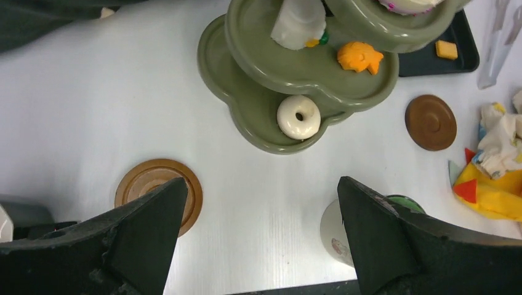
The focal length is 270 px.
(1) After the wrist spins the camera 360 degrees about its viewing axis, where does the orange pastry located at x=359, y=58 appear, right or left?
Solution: Right.
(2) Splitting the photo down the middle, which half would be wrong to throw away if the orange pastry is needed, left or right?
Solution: Right.
